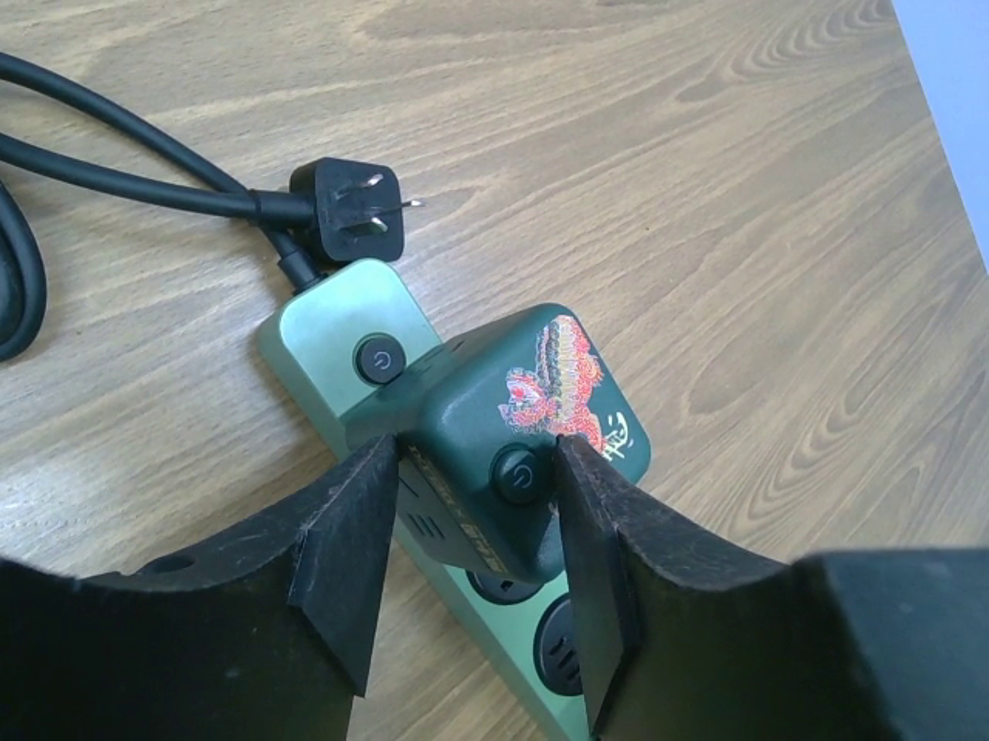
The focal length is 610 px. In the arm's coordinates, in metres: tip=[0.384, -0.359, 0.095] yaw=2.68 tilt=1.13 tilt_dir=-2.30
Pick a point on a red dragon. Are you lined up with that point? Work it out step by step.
Red dragon: pixel (550, 397)
Where the gripper would land if lowered straight down: (475, 444)
Error right in the picture ≈ 0.014 m
Error up in the picture ≈ 0.012 m
Picture right, in the arm's axes = (cos(yaw), sin(yaw)) = (cos(2.68), sin(2.68)) = (-0.895, 0.445)
Picture up, in the arm's axes = (-sin(yaw), cos(yaw)) = (-0.445, -0.895)
Move = error right × picture right + error up × picture up = 0.014 × (-0.895, 0.445) + 0.012 × (-0.445, -0.895) = (-0.018, -0.005) m
Goal = tip + move = (0.384, -0.359) + (-0.018, -0.005) = (0.366, -0.364) m
Distance to move = √((-0.018)² + (-0.005)²) = 0.019 m
Lined up (within 0.02 m)? 0.019 < 0.02, so yes
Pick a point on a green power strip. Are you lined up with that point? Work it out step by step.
Green power strip: pixel (306, 340)
Where the gripper would land if lowered straight down: (475, 444)
Error right in the picture ≈ -0.032 m
Error up in the picture ≈ 0.033 m
Picture right, in the arm's axes = (cos(yaw), sin(yaw)) = (cos(2.68), sin(2.68)) = (-0.895, 0.445)
Picture up, in the arm's axes = (-sin(yaw), cos(yaw)) = (-0.445, -0.895)
Move = error right × picture right + error up × picture up = -0.032 × (-0.895, 0.445) + 0.033 × (-0.445, -0.895) = (0.014, -0.044) m
Goal = tip + move = (0.384, -0.359) + (0.014, -0.044) = (0.398, -0.403) m
Distance to move = √(0.014² + (-0.044)²) = 0.046 m
Lined up (within 0.02 m)? 0.046 ≥ 0.02, so no
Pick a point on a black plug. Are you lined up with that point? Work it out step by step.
Black plug: pixel (359, 201)
Where the gripper would land if lowered straight down: (475, 444)
Error right in the picture ≈ -0.017 m
Error up in the picture ≈ 0.083 m
Picture right, in the arm's axes = (cos(yaw), sin(yaw)) = (cos(2.68), sin(2.68)) = (-0.895, 0.445)
Picture up, in the arm's axes = (-sin(yaw), cos(yaw)) = (-0.445, -0.895)
Move = error right × picture right + error up × picture up = -0.017 × (-0.895, 0.445) + 0.083 × (-0.445, -0.895) = (-0.022, -0.082) m
Goal = tip + move = (0.384, -0.359) + (-0.022, -0.082) = (0.362, -0.441) m
Distance to move = √((-0.022)² + (-0.082)²) = 0.085 m
Lined up (within 0.02 m)? 0.085 ≥ 0.02, so no
